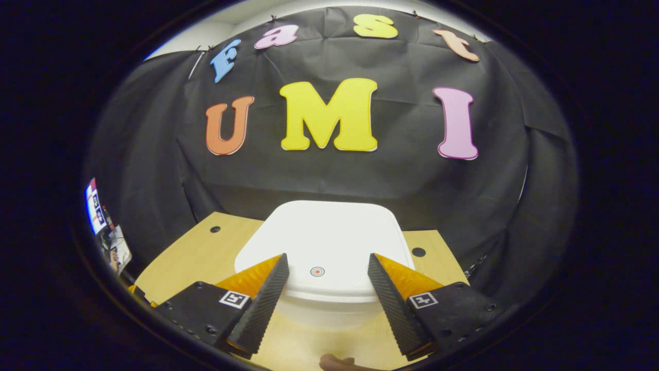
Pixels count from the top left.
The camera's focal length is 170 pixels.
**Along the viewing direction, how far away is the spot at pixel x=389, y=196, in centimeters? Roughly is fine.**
Approximately 57 centimeters.

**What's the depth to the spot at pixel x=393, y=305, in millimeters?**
I'd estimate 74 millimeters.

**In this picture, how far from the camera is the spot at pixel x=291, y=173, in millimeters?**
I'd say 618 millimeters.

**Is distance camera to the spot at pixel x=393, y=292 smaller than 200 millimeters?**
yep

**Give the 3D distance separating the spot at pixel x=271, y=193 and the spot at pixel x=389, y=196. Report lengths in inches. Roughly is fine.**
Approximately 18 inches.

